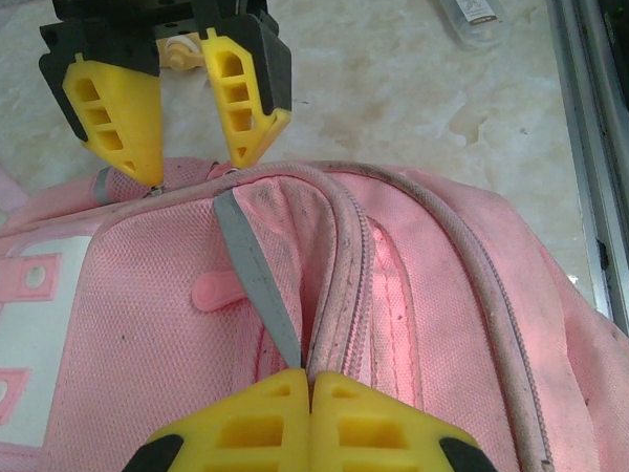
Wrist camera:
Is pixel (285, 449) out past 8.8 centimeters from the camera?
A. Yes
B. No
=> B.
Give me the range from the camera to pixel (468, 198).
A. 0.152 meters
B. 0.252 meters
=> A.
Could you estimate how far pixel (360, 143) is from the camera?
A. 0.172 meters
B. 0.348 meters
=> B.
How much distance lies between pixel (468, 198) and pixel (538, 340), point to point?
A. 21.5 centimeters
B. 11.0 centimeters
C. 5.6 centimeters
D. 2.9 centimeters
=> C.
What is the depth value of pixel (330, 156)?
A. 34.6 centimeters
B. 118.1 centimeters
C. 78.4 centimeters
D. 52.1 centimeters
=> A.
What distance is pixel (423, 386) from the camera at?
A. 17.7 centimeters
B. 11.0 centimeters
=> B.
